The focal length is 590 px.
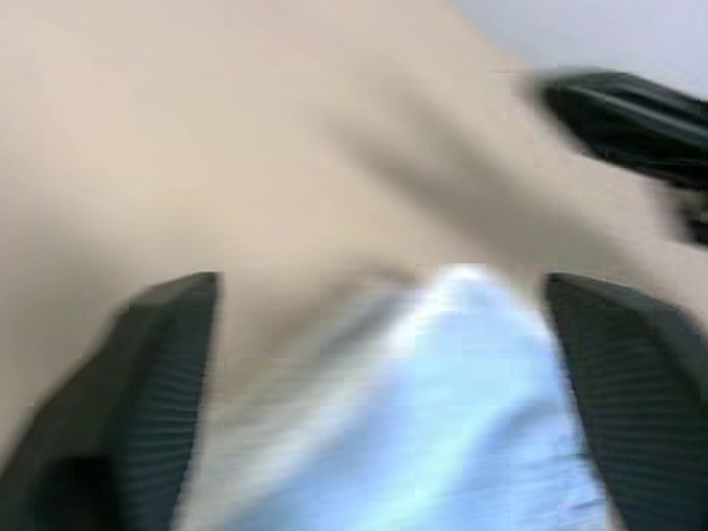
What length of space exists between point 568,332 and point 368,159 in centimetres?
22.9

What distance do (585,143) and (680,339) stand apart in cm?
16.3

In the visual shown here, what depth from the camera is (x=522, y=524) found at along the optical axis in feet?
0.716

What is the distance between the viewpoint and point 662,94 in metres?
0.210

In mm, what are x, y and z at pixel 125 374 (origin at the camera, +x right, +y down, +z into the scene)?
(-26, 12, 66)

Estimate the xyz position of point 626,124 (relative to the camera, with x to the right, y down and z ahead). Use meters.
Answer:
(0.096, -0.050, 0.209)

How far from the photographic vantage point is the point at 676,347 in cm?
7.3

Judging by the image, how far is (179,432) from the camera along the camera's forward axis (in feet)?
0.261

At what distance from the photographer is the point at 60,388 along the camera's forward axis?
6.5cm

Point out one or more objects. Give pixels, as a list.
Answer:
- towel [439,463]

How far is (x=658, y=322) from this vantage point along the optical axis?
7.7 centimetres

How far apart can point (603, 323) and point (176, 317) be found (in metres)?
0.061

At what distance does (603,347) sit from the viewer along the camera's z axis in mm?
87

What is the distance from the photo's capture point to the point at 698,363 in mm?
71
